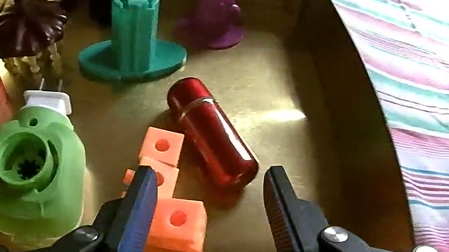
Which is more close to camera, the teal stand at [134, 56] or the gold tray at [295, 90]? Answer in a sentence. Between the gold tray at [295, 90] and the teal stand at [134, 56], the nearer to the camera turns out to be the teal stand.
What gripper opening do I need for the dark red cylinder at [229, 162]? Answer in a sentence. The width across the dark red cylinder at [229, 162] works out to 2.4 centimetres.
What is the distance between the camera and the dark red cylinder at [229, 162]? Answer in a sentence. The z-distance from the camera to the dark red cylinder at [229, 162] is 16.4 centimetres.
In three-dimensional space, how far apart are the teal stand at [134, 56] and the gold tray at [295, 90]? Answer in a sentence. Taking depth into account, the teal stand at [134, 56] and the gold tray at [295, 90] are 11.9 centimetres apart.
